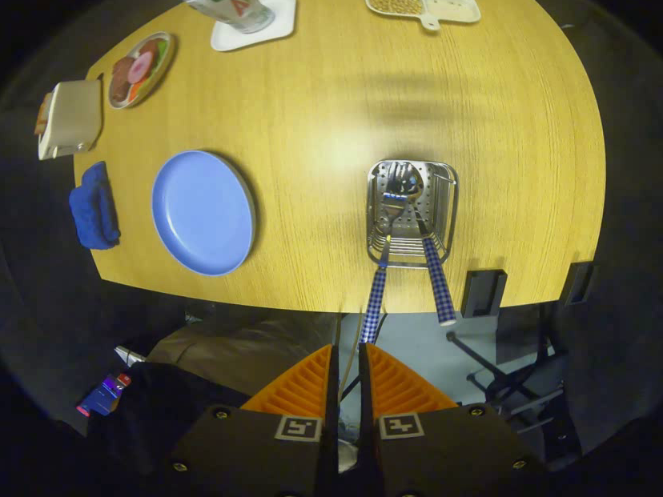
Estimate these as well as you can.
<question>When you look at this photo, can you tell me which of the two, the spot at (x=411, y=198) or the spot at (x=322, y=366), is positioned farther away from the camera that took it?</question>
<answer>the spot at (x=411, y=198)</answer>
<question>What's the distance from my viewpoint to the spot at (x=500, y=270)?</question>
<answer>30.1 cm</answer>
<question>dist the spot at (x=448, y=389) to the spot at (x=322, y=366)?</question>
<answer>172.2 cm</answer>
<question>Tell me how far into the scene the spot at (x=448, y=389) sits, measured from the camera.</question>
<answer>133.2 cm</answer>
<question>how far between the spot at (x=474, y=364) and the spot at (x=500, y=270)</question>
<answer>132.1 cm</answer>
